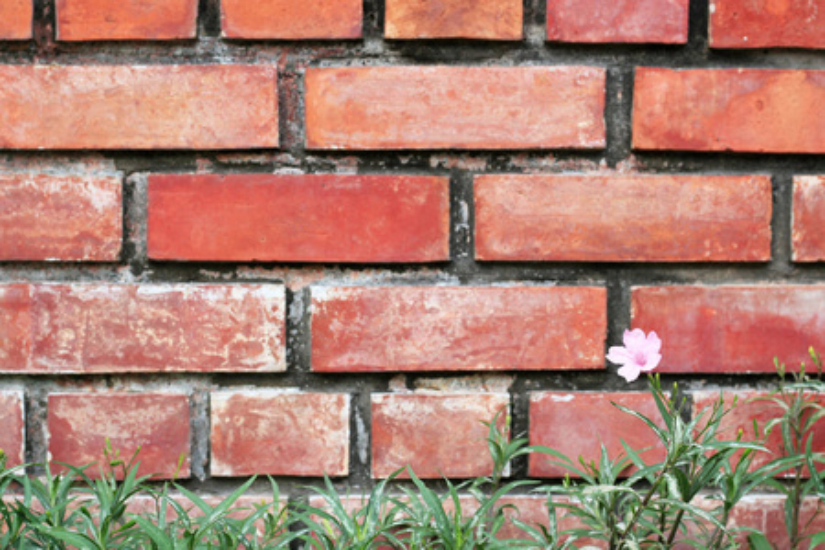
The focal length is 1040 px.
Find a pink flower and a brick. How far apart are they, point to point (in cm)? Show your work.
Pink flower: pixel (637, 354), depth ≈ 68.1 cm
Brick: pixel (299, 219), depth ≈ 78.3 cm
Difference across the image ≈ 24.9 cm
Depth difference = 78.3 − 68.1 = 10.2 cm
Total distance = √(difference across the image² + depth difference²) = √(24.9² + 10.2²) = 26.9 cm
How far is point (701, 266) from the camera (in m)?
0.80
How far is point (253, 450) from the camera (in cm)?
79.1
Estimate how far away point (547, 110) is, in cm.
78.2
